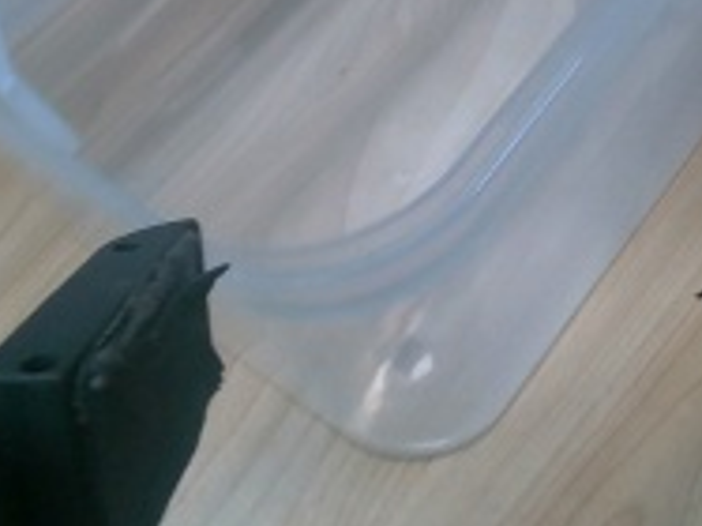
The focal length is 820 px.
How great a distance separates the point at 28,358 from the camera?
7.6cm

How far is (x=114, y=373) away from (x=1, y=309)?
0.208m

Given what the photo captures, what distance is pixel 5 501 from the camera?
0.076 metres

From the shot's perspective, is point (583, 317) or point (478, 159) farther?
point (478, 159)

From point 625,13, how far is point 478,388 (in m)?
0.144

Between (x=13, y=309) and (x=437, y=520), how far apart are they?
15.1 cm

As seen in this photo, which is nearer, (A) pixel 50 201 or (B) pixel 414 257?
(B) pixel 414 257

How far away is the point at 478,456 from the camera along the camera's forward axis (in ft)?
0.667

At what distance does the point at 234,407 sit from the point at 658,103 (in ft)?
0.519

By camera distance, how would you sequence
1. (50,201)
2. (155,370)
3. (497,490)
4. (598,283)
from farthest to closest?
(50,201) → (598,283) → (497,490) → (155,370)

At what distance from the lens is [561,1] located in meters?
0.281

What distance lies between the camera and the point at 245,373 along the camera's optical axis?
0.232 meters

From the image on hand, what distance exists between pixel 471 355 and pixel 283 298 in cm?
5.9

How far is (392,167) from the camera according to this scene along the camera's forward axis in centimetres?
26.0

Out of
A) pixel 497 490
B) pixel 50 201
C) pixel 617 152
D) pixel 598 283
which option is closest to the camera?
pixel 497 490

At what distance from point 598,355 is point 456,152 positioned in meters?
0.082

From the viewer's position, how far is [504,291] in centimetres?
22.5

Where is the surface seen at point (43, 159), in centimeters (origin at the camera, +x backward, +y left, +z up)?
(-29.8, 10.8, 3.6)

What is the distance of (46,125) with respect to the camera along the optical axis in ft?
1.008

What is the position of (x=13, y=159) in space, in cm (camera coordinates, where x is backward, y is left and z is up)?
(-30.2, 11.9, 3.7)

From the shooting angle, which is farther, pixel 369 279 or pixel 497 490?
pixel 369 279

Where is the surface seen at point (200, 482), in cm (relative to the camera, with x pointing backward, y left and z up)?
(-21.8, 3.9, -5.8)

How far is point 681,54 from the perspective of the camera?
0.842 ft
